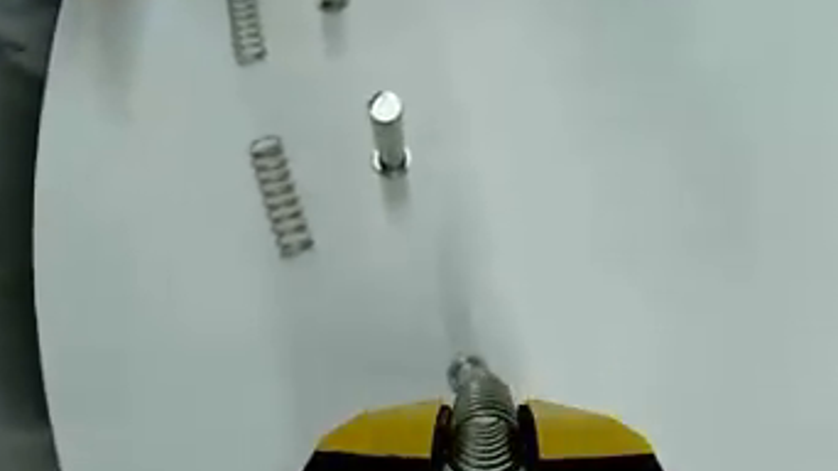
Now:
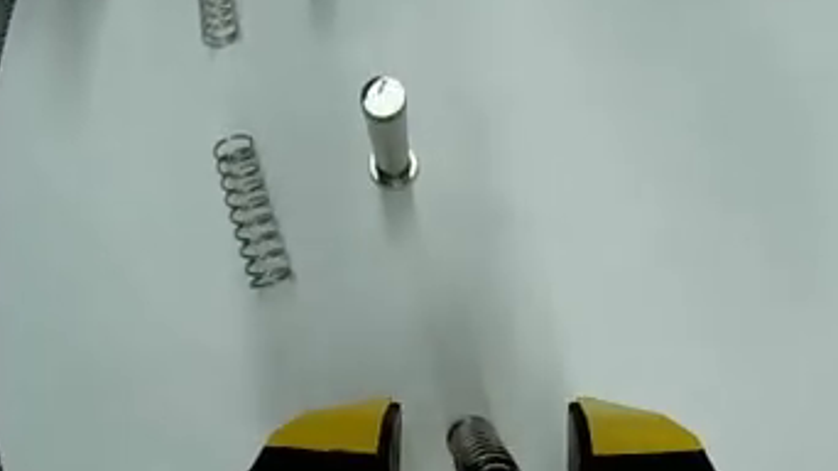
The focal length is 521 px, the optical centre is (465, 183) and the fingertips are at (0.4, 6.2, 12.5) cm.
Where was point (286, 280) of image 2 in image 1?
[308, 250]
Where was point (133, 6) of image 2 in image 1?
[170, 29]
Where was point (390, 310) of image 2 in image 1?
[391, 277]
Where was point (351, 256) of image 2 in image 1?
[359, 231]
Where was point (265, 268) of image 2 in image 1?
[292, 240]
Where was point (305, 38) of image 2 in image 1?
[320, 56]
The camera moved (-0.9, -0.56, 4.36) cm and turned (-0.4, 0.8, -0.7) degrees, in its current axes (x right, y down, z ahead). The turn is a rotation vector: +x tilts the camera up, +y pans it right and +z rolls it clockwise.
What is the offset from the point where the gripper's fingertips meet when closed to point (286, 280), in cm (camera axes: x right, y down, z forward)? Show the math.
Same point in image 1: (308, 250)
Lens distortion: small
Without the rotation = (308, 250) rotated by (0.4, -0.8, 0.7) degrees = (299, 245)
Disparity in y = 245 - 280 = -35 px
Pixels from centre = 245 - 183 = 62 px
Depth = (focal length × move down - pixels from centre × move ahead) / disparity = (521 × (-0.56) - 62 × 4.36) / (-35) = (-291.76 - 270.32) / (-35) = -562.08 / (-35) = 16.1 cm
Right of the camera ≈ -5.9 cm
Down from the camera ≈ 3.2 cm
From the fingertips = (right, down, depth) - fingertips = (-5.9, 3.2, 16.1) - (0.4, 6.2, 12.5) = (-6.3, -3.0, 3.6) cm
Between the fingers? no
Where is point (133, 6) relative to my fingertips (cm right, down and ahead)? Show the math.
Same point in image 1: (170, 29)
Lens distortion: too large to triangulate
Depth by eye ≈ 19.5 cm
Right of the camera ≈ -15.4 cm
Down from the camera ≈ -8.2 cm
From the fingertips = (right, down, depth) - fingertips = (-15.4, -8.2, 19.5) - (0.4, 6.2, 12.5) = (-15.8, -14.4, 7.0) cm
Between the fingers? no
